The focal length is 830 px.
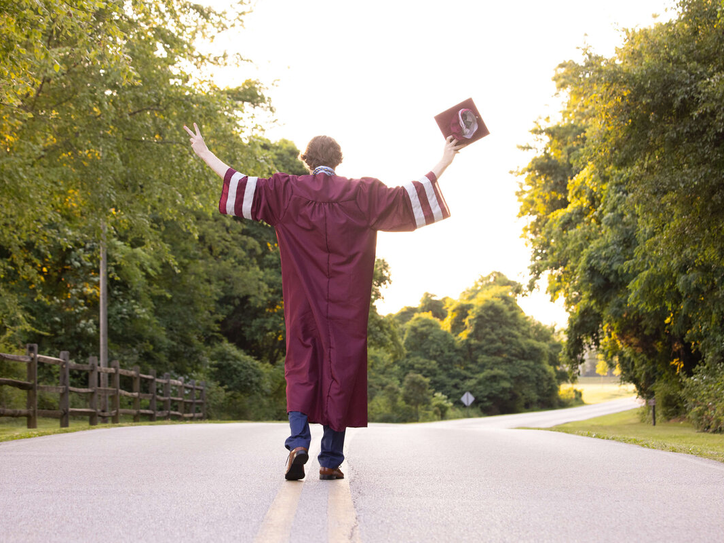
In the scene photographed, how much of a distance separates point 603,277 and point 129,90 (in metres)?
13.5

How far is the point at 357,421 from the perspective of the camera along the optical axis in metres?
5.05

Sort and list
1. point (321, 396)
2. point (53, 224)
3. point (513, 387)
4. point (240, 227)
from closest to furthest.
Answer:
1. point (321, 396)
2. point (53, 224)
3. point (240, 227)
4. point (513, 387)

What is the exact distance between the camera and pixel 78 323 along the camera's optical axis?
24.9m

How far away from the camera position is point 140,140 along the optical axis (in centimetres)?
1579

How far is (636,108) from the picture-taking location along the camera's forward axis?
1263cm

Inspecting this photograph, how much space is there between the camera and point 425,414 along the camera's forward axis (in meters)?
59.1

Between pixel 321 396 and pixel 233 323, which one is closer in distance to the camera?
pixel 321 396

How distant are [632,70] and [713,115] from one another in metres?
1.36

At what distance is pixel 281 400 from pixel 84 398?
15.2m

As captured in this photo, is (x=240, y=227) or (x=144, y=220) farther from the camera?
(x=240, y=227)

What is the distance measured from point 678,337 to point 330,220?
806 inches

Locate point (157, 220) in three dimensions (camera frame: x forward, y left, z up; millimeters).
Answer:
(30488, 7525, 1881)

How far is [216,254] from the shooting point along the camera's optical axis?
34.0 metres

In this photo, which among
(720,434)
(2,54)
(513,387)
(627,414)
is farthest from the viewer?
(513,387)

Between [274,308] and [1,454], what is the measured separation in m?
30.6

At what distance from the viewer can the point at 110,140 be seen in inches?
584

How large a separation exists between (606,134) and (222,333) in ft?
94.1

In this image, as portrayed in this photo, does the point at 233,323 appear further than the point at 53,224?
Yes

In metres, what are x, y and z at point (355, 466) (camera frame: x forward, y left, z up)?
(6.13, 0.05, -1.43)

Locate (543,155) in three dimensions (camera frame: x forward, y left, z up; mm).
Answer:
(27165, -5879, 3777)

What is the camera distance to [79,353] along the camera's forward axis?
25343 mm

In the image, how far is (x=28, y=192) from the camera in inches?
490
